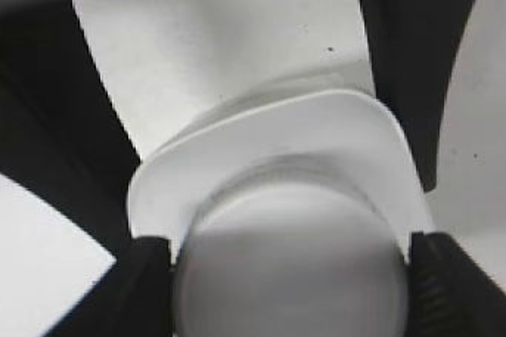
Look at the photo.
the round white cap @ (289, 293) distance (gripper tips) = 0.3 cm
